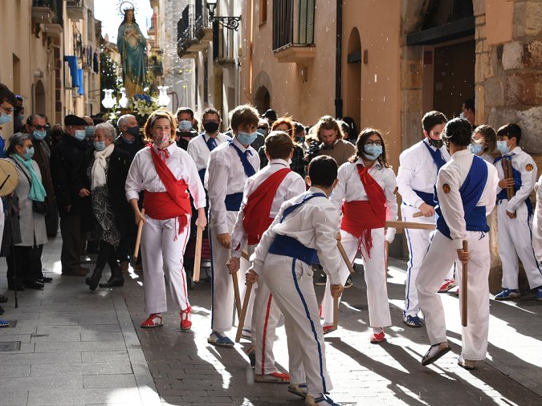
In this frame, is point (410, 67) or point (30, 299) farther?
point (410, 67)

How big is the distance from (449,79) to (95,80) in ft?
156

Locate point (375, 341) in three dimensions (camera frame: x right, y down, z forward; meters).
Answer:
(0.82, 1.09, 7.52)

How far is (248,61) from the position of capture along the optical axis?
2574 centimetres

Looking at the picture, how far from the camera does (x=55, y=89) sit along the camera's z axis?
89.2ft

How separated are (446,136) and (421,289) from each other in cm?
109

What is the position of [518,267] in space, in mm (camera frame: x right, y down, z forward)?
(2529, 661, 9734)

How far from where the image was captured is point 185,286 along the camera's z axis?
8.03 m

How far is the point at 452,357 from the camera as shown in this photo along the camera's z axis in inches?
278

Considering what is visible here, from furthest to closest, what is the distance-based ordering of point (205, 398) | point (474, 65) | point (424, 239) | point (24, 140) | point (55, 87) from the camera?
point (55, 87), point (474, 65), point (24, 140), point (424, 239), point (205, 398)

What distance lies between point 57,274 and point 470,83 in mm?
5694

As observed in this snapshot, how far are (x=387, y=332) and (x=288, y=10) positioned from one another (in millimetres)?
12350

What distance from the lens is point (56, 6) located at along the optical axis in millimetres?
22049

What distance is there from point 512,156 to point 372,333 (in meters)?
2.82

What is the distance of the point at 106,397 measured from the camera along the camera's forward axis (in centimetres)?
572

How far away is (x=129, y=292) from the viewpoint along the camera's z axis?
9796 mm

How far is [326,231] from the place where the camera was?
544 centimetres

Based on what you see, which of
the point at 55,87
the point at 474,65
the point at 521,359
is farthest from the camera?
the point at 55,87

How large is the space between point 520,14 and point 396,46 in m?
3.50

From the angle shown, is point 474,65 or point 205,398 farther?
point 474,65

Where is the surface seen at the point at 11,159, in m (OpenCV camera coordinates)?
(-2.66, -0.45, 9.82)

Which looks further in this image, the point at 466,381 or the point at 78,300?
the point at 78,300

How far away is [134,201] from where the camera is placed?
26.1 ft
